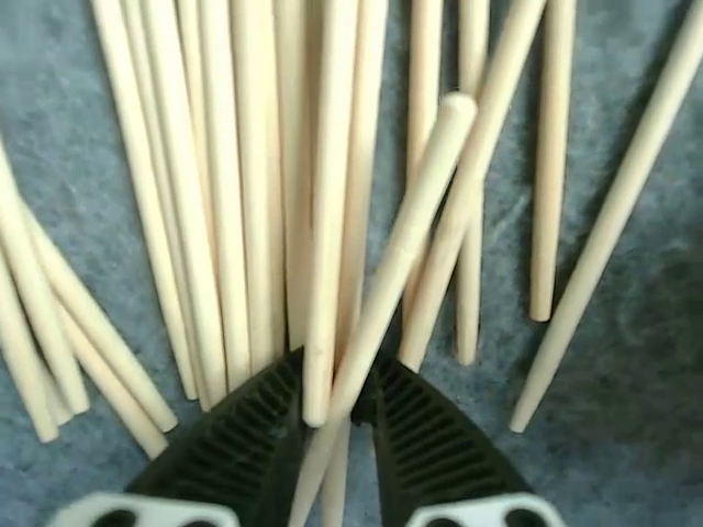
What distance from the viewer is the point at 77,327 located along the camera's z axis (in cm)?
11.6

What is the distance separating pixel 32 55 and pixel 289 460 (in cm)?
9.7

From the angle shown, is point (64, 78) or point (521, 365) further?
point (521, 365)

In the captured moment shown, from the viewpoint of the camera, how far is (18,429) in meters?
0.130

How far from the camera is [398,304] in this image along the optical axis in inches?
4.74

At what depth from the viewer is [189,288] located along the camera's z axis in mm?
112

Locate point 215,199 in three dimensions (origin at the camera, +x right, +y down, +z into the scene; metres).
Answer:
(-0.031, -0.014, 0.105)

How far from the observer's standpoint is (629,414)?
0.428ft

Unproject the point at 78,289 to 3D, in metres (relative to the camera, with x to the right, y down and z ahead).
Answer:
(-0.065, 0.006, 0.114)

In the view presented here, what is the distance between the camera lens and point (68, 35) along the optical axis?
100mm

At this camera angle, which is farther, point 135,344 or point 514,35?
point 135,344

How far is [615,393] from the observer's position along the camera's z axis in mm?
128

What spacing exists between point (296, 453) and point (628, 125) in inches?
3.92

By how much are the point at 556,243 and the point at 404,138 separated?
42 mm

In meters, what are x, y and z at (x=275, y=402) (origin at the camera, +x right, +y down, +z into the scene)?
(-0.018, 0.028, 0.101)

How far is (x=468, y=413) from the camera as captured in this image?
0.130 metres

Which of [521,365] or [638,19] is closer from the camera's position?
[638,19]

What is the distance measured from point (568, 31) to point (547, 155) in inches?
0.95

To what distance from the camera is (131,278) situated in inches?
4.61

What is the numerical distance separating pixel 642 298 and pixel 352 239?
72 millimetres

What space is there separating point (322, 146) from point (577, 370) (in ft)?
0.280
